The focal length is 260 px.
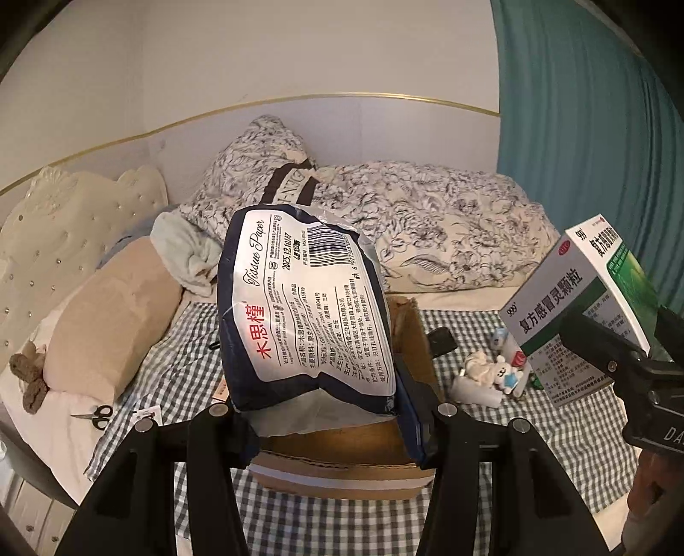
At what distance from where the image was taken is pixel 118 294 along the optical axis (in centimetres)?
51.4

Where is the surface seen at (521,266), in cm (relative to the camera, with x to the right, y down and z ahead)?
(57.0, -8.2, 64.0)

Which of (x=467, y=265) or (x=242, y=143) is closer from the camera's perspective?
(x=467, y=265)

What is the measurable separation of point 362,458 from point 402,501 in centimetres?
9.4

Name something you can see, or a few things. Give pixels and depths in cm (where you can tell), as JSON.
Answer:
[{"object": "tissue pack", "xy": [308, 300], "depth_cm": 11.2}, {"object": "cardboard box", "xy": [342, 466], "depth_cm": 20.0}, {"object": "checked blanket", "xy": [563, 435]}]

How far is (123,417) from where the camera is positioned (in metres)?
0.34

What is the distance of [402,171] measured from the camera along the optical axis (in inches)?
31.33

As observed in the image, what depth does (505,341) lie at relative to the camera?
17.99 inches

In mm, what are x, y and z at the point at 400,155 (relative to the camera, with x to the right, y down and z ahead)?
(342, -684, 1145)

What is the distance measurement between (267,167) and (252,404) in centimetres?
74.7

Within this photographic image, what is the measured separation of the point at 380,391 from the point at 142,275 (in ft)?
2.40

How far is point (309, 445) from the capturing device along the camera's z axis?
34.9 centimetres

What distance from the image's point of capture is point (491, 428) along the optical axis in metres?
0.07

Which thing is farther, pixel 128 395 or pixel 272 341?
pixel 128 395

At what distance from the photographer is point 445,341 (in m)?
0.49

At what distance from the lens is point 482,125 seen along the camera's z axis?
960 millimetres

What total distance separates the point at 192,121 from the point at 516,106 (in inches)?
71.11

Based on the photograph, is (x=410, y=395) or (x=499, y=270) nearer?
(x=410, y=395)
